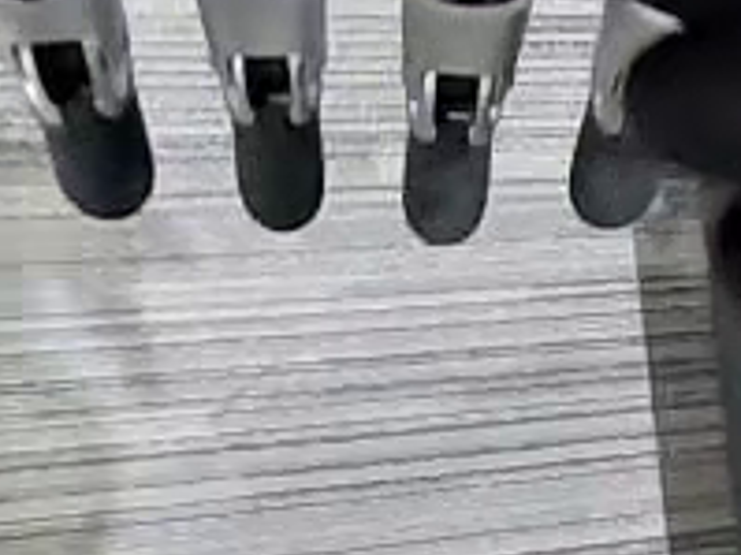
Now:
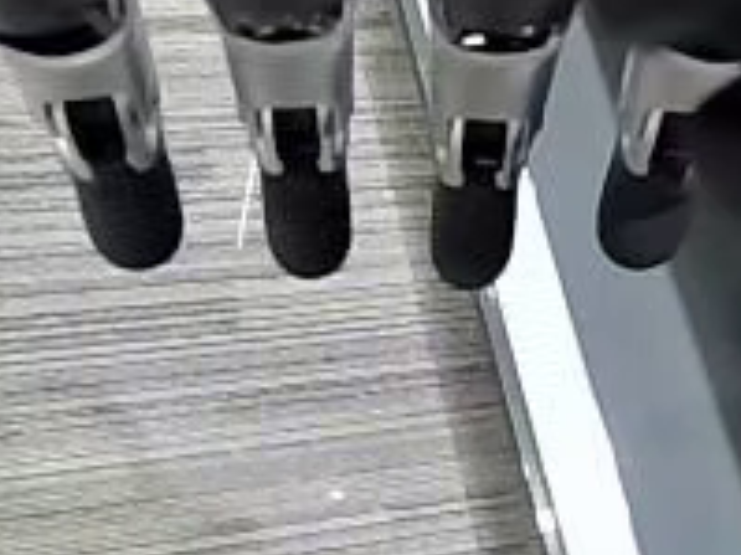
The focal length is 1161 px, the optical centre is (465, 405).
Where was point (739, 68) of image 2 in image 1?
on the gripper
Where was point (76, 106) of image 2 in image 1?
on the gripper
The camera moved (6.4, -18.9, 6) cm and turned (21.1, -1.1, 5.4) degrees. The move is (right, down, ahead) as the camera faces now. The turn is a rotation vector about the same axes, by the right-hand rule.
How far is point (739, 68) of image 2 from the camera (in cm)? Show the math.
In image 1: it moves with the camera, so can't triangulate
Depth by eye ≈ 7.7 cm
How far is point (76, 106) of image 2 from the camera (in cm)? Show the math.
In image 1: it moves with the camera, so can't triangulate
Depth by eye ≈ 12.7 cm
